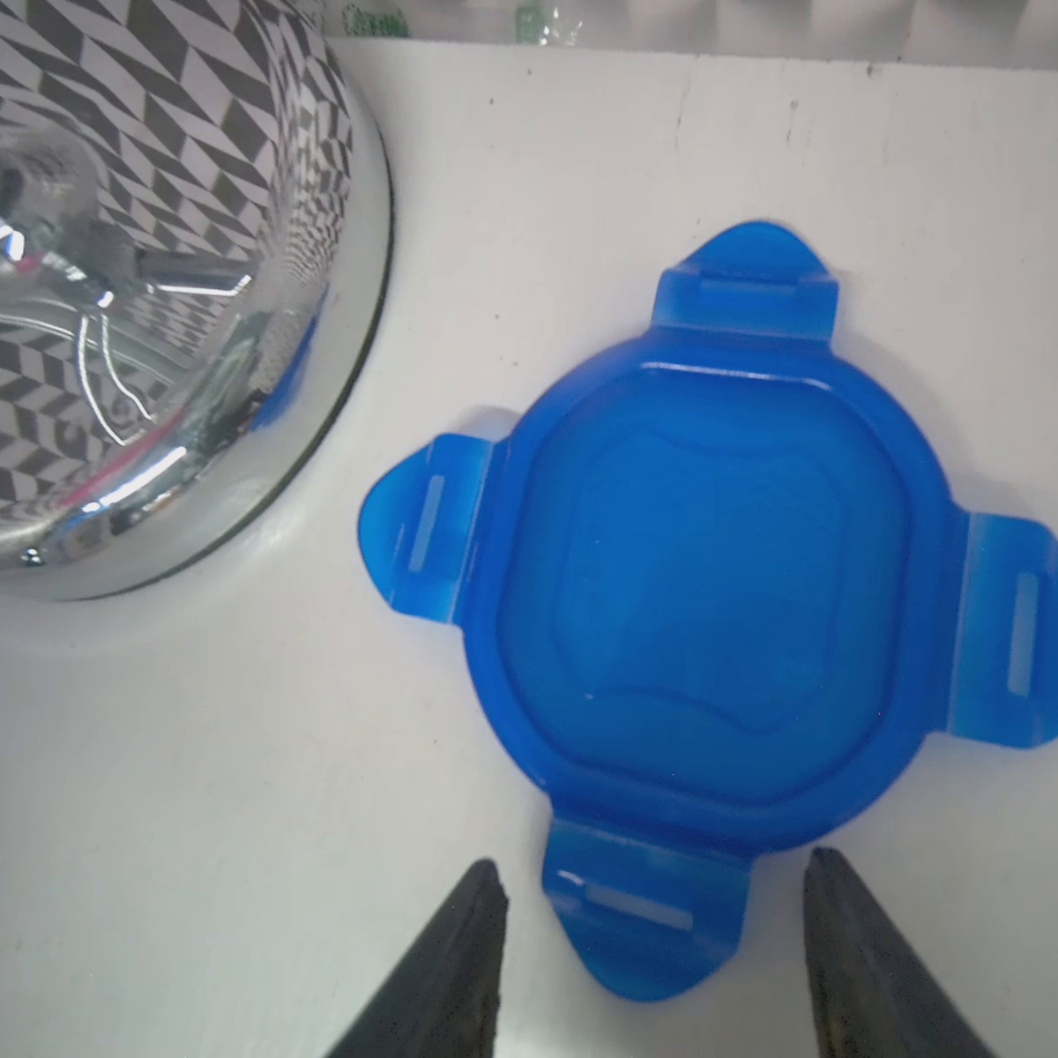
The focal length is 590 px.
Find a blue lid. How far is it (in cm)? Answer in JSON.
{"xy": [717, 578], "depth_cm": 10.4}
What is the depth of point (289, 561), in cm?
13.1
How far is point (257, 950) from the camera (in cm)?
11.4
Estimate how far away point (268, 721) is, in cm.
12.4
